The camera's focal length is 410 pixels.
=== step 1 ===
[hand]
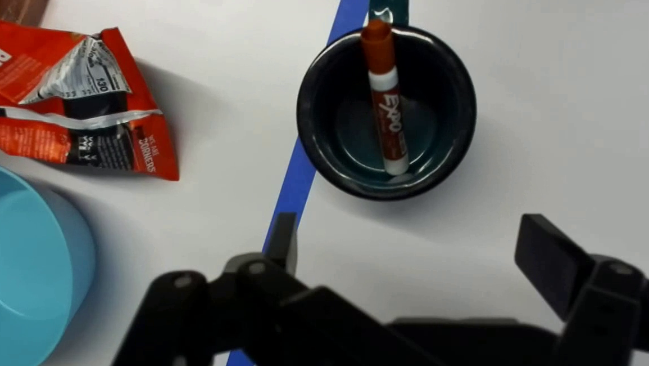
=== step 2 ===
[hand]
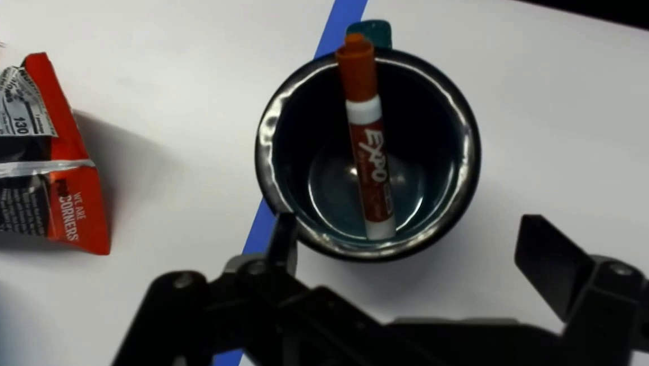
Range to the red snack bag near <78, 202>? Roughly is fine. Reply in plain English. From the viewpoint of this photo, the red snack bag near <78, 202> is 265 mm away.
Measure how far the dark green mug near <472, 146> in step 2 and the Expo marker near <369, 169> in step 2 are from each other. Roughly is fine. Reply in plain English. Measured in 3D, the distance from the dark green mug near <472, 146> in step 2 to the Expo marker near <369, 169> in step 2 is 53 mm.
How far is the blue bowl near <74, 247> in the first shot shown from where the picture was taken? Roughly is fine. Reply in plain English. The camera is separated from the blue bowl near <74, 247> in the first shot shown by 329 mm.
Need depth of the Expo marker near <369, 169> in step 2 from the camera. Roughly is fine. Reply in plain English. The camera sees the Expo marker near <369, 169> in step 2 at a depth of 215 mm.
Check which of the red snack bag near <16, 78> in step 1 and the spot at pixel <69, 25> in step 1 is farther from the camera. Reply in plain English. When the red snack bag near <16, 78> in step 1 and the spot at pixel <69, 25> in step 1 are compared by camera distance, the farther is the spot at pixel <69, 25> in step 1.
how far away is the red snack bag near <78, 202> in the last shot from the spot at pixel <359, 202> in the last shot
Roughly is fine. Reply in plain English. The distance from the spot at pixel <359, 202> in the last shot to the red snack bag near <78, 202> in the last shot is 179 mm.
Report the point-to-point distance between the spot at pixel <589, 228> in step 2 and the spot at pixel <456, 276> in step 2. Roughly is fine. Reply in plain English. The spot at pixel <589, 228> in step 2 and the spot at pixel <456, 276> in step 2 sit about 89 mm from each other.
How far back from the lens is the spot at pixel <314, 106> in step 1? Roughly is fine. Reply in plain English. The camera is separated from the spot at pixel <314, 106> in step 1 by 249 mm.
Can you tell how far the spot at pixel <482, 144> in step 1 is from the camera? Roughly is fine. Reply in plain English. The spot at pixel <482, 144> in step 1 lies at roughly 321 mm from the camera.
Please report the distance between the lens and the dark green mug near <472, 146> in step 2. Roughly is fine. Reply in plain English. From the lens, the dark green mug near <472, 146> in step 2 is about 187 mm away.
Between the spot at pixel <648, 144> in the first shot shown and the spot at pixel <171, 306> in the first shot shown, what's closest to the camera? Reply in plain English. Of the spot at pixel <648, 144> in the first shot shown and the spot at pixel <171, 306> in the first shot shown, the shallower in depth is the spot at pixel <171, 306> in the first shot shown.
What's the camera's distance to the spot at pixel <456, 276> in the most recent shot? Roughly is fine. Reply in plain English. The z-distance from the camera to the spot at pixel <456, 276> in the most recent shot is 264 mm.
